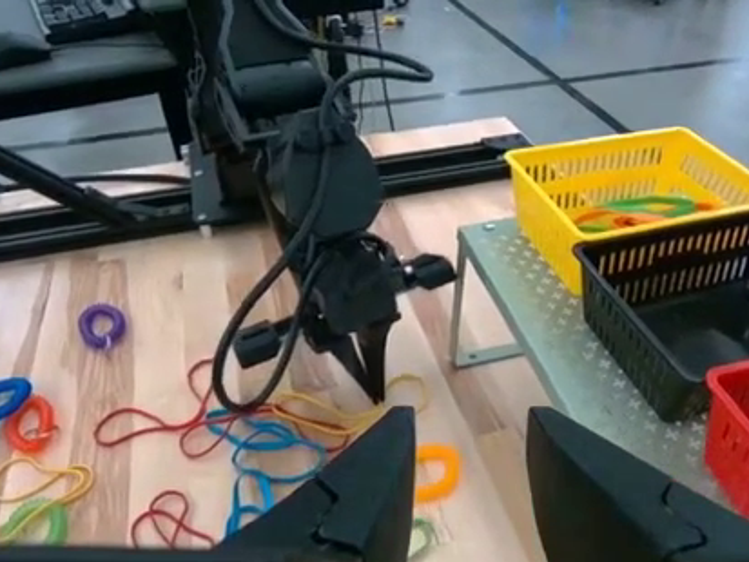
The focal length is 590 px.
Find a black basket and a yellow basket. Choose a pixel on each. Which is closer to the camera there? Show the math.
Black basket: at (724, 290), depth ≈ 39.2 cm
Yellow basket: at (573, 174), depth ≈ 43.8 cm
Comparison: 39.2 < 43.8
Answer: black basket
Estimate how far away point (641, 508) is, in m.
0.066
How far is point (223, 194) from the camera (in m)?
0.695
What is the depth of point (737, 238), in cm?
37.4
